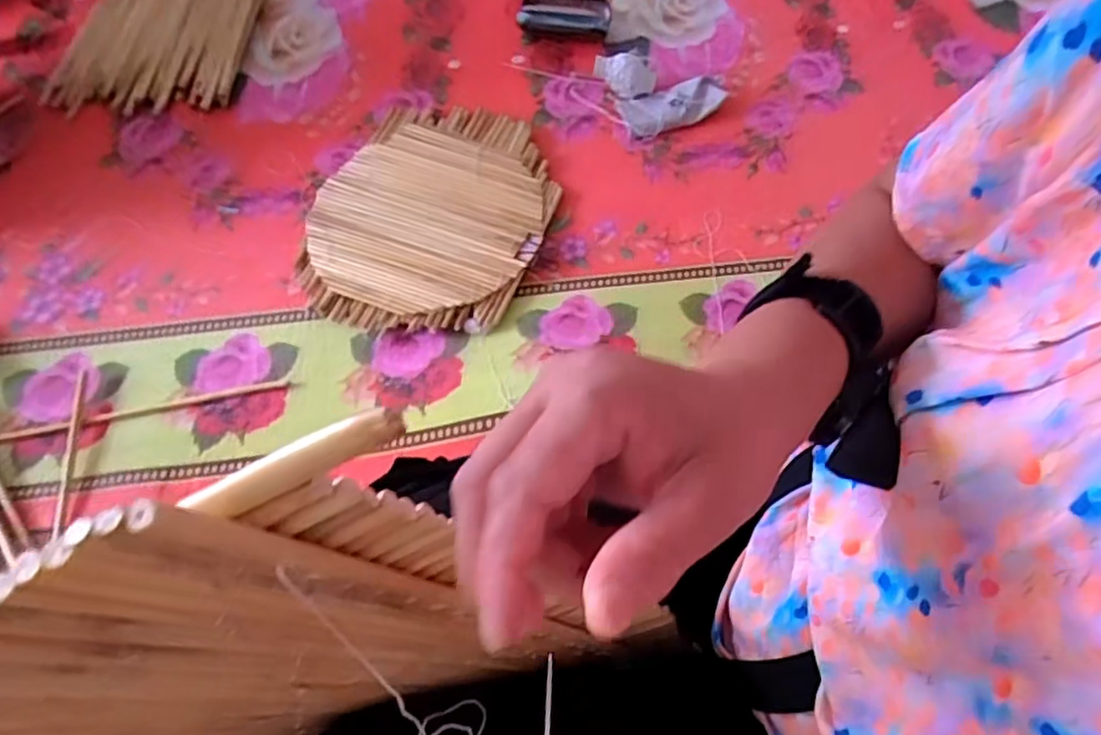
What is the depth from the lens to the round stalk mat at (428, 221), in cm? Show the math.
Opposite edges: (306, 217), (554, 216)
Actual size parallel to the image plane ≈ 36.1 cm
Size in pixels = √((554 - 306)² + (217 - 216)²) = 248 px
Focal length ≈ 650 px
Depth = focal length · actual size / size in pixels = 650 · 36.1 / 248 = 94.6 cm
